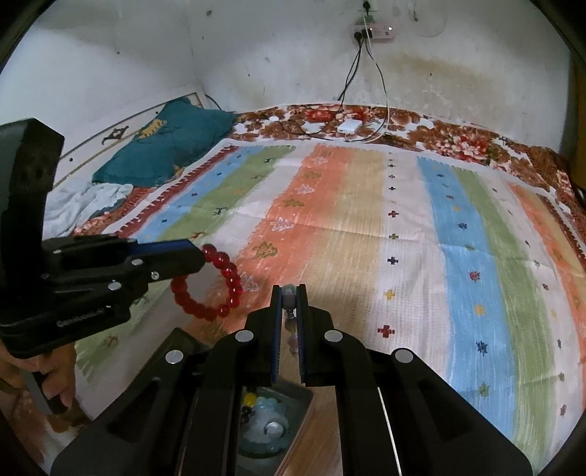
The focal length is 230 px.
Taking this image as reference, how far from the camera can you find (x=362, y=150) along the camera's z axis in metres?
0.627

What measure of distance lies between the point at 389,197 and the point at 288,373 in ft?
1.241

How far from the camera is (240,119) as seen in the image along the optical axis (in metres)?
0.959

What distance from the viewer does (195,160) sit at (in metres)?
0.718

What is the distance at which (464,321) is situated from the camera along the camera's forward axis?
8.19 inches

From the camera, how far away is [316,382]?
0.220 ft

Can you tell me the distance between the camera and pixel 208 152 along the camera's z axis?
2.492ft

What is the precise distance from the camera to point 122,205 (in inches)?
20.80

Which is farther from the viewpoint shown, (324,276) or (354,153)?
(354,153)

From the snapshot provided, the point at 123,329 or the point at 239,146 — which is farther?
the point at 239,146

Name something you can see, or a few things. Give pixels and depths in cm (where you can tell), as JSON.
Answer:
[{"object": "striped cloth", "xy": [367, 227], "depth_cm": 36.6}, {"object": "pale blue-green bangle", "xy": [263, 421]}, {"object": "teal pillow", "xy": [164, 142], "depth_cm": 66.9}, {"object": "pale white bead bracelet", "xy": [288, 302]}]

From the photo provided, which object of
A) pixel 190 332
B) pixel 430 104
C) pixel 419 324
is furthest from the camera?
pixel 430 104

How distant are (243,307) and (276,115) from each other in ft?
3.109

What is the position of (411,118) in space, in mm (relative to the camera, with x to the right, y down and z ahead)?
(486, -497, 728)

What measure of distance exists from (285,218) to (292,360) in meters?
0.257

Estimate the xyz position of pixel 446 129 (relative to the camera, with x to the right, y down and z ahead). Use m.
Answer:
(0.622, -0.444, 0.667)

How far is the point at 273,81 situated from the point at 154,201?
2.709 feet

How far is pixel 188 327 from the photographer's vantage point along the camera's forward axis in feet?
0.815
